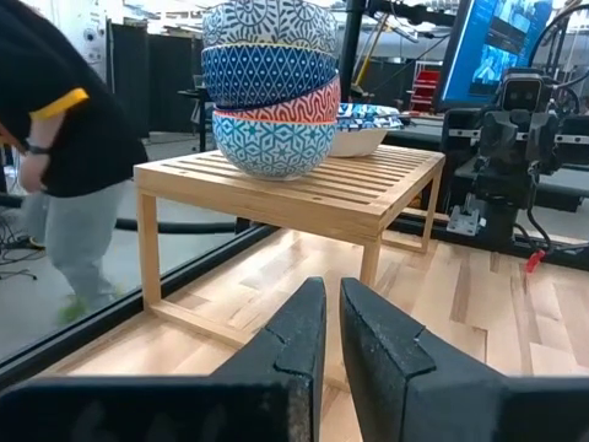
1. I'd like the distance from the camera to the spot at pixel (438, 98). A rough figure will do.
903 millimetres
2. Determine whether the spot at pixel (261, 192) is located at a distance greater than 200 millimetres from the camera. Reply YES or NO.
YES
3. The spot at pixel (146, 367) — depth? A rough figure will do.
357 millimetres
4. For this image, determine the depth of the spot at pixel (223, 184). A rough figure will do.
343 millimetres
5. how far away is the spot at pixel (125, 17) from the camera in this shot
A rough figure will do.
4898 millimetres
